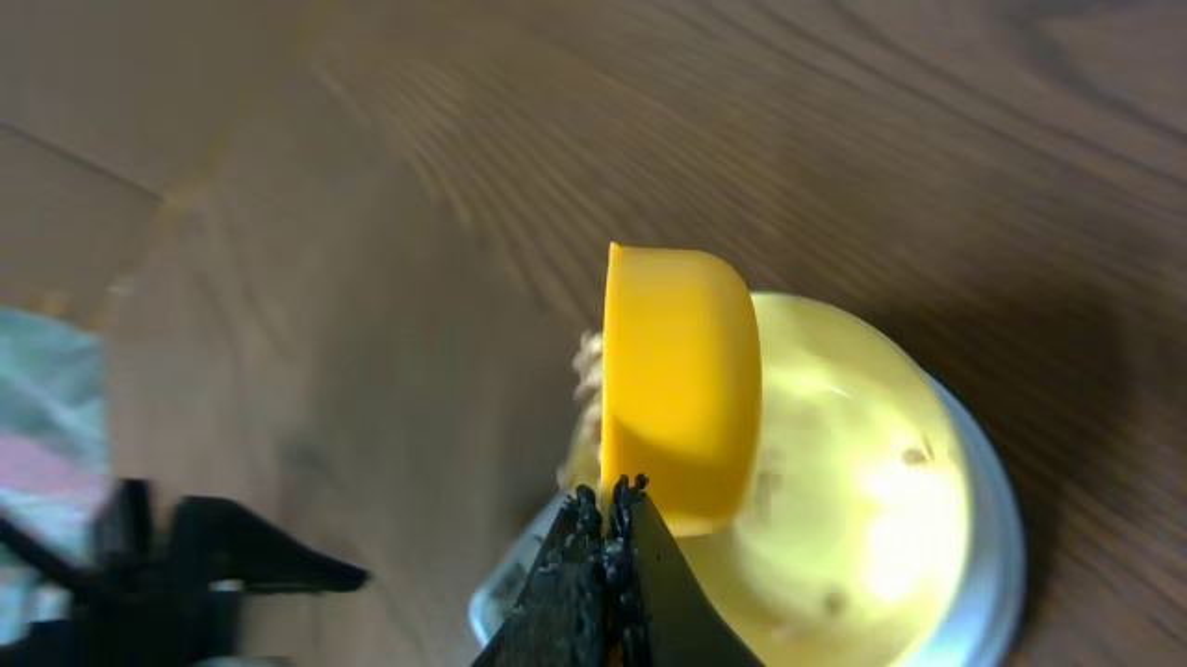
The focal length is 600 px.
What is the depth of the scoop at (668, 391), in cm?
11.4
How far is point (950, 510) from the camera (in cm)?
14.8
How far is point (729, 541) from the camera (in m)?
0.211
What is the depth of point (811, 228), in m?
0.286
